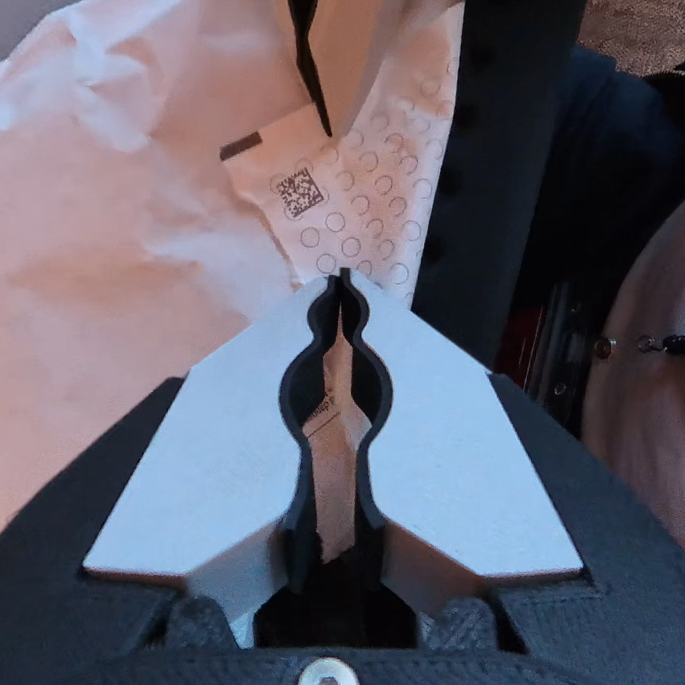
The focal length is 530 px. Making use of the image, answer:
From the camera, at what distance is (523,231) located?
0.526 ft

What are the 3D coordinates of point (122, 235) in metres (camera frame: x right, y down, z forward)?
(-0.071, -0.035, 0.170)

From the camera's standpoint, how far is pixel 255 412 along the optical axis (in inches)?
3.50

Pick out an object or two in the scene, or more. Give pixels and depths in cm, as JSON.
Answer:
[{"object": "white paper mailer", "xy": [2, 275], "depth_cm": 17.4}]

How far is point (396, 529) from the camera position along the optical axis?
0.070 m

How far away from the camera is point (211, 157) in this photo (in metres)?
0.169

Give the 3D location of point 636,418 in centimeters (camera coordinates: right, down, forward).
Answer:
(11.7, 3.0, 20.9)

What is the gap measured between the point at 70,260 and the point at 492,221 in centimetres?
13.5

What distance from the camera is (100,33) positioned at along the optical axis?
178 mm

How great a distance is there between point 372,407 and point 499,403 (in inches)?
1.05

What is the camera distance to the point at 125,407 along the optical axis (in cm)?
17.1

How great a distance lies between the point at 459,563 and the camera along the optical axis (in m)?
0.066

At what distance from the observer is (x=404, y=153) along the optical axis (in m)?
0.158

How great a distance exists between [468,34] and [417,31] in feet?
0.053

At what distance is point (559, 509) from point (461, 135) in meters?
0.123
